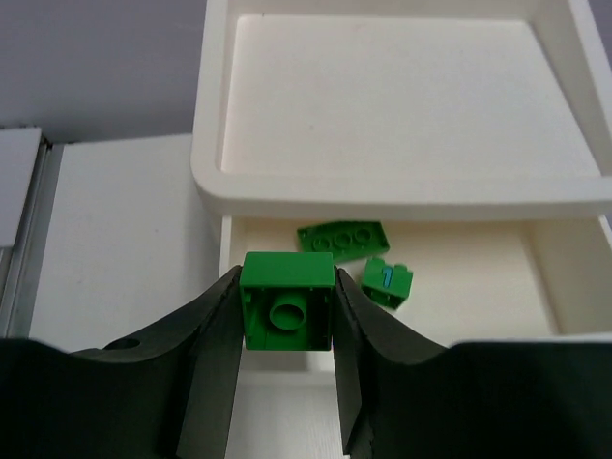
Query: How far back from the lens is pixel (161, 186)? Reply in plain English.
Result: From the lens, pixel (161, 186) is about 50.7 cm away.
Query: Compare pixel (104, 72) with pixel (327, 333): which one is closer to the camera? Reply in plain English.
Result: Out of pixel (104, 72) and pixel (327, 333), closest to the camera is pixel (327, 333).
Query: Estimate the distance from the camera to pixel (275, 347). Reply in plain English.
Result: Pixel (275, 347) has a depth from the camera of 13.8 cm.
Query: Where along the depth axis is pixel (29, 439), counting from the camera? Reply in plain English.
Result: By my estimate, pixel (29, 439) is 3.6 cm from the camera.
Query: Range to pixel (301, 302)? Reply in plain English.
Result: The camera is separated from pixel (301, 302) by 12.8 cm.
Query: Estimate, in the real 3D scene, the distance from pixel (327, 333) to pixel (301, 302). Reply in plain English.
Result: Going straight from pixel (327, 333) to pixel (301, 302) covers 1.8 cm.
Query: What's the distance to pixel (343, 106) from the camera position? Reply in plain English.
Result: Pixel (343, 106) has a depth from the camera of 25.4 cm.
